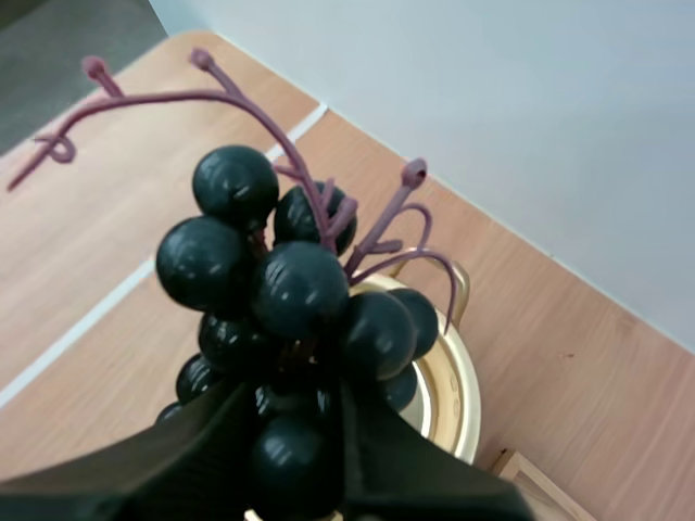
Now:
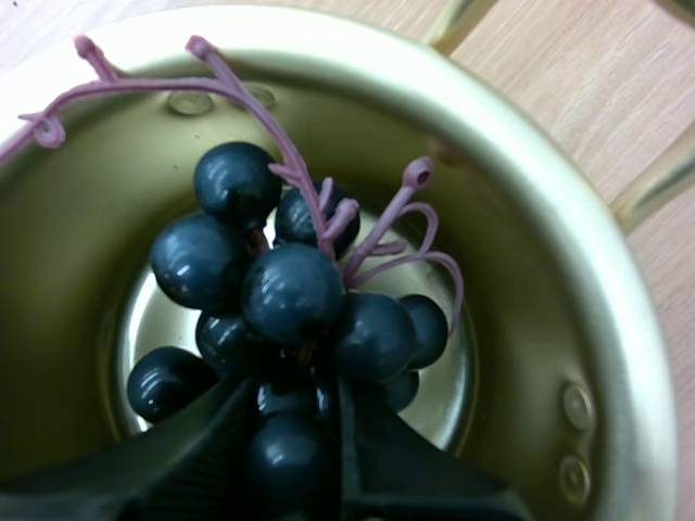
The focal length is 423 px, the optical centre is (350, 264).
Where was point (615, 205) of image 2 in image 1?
[482, 322]
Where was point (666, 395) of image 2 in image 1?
[468, 365]
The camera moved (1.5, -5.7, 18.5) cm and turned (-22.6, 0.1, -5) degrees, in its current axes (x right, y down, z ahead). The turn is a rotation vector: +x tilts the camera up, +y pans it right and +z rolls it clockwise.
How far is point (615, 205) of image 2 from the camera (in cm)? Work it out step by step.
In image 1: (482, 322)
Lens distortion: small
Corrected for the turn = (482, 322) rotated by (22.6, -0.1, 5) degrees = (486, 164)
Parallax in x = 486 - 615 = -129 px
Pixels from centre = 486 - 350 = 136 px
Depth = (focal length × move right - pixels from centre × move ahead) / parallax = (423 × 1.5 - 136 × 18.5) / (-129) = (634.5 - 2516) / (-129) = -1881.5 / (-129) = 14.6 cm
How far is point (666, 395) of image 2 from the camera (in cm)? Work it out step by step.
In image 1: (468, 365)
Lens distortion: small
Corrected for the turn = (468, 365) rotated by (22.6, -0.1, 5) degrees = (463, 206)
Parallax in x = 463 - 666 = -203 px
Pixels from centre = 463 - 350 = 113 px
Depth = (focal length × move right - pixels from centre × move ahead) / parallax = (423 × 1.5 - 113 × 18.5) / (-203) = (634.5 - 2090.5) / (-203) = -1456 / (-203) = 7.2 cm
